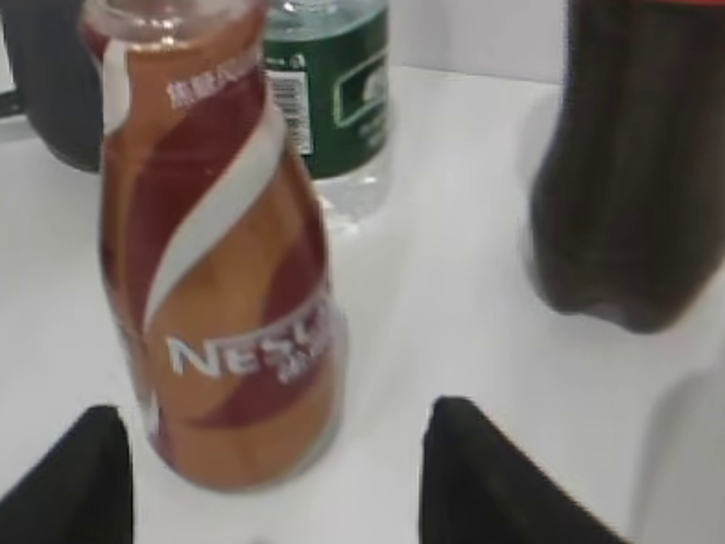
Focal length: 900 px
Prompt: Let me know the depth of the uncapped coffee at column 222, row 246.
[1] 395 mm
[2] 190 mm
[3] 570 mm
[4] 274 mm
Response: [2] 190 mm

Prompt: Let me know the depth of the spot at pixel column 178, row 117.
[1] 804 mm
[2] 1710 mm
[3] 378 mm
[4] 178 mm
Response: [4] 178 mm

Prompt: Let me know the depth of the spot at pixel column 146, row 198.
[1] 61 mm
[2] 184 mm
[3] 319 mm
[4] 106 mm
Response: [2] 184 mm

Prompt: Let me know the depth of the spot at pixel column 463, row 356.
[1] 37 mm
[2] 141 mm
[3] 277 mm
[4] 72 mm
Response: [3] 277 mm

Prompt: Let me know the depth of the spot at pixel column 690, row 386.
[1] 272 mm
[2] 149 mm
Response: [1] 272 mm

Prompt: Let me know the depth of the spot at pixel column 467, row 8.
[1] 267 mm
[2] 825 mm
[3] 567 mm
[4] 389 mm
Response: [4] 389 mm

